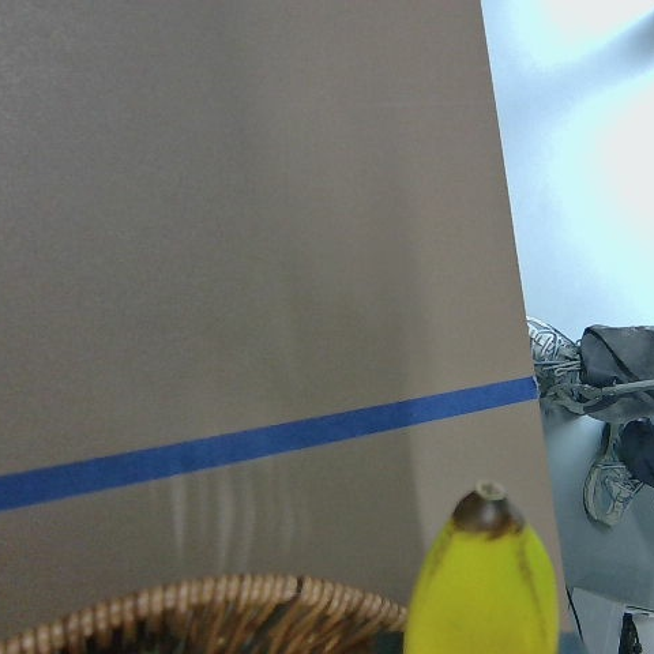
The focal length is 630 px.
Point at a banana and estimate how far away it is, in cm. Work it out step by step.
Position in the image: (485, 586)
Endpoints: (421, 567), (552, 567)
Size in the image = 552 − 421 = 131 px
True size ≈ 2.7 cm
Depth = focal length × true size ÷ size in the image = 630 × 2.7 ÷ 131 = 13.0 cm
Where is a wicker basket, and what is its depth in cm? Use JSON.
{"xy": [240, 613], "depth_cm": 17.1}
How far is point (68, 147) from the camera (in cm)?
19.7
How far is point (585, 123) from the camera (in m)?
1.463
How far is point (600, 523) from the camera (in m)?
1.327
